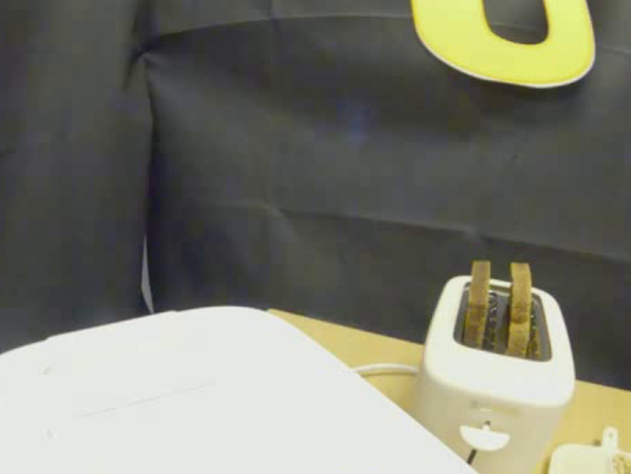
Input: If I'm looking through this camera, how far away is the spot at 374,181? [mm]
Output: roughly 739 mm
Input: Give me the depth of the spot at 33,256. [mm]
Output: roughly 692 mm
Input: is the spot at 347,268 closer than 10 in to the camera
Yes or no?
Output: no
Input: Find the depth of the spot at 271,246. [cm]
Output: roughly 83.7 cm
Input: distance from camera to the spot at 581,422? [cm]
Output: roughly 44.7 cm
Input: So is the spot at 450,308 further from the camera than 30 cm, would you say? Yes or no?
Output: yes
